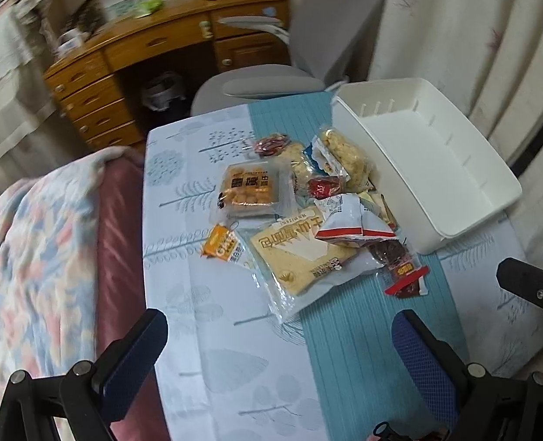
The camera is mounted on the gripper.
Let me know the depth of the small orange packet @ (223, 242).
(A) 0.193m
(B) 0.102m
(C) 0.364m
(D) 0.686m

C

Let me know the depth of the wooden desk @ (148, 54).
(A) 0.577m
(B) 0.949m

B

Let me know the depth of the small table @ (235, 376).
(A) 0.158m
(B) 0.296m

B

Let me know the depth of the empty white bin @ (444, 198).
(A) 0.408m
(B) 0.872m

A

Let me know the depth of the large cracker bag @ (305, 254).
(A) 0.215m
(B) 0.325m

B

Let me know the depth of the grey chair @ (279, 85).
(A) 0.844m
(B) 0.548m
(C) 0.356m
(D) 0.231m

B

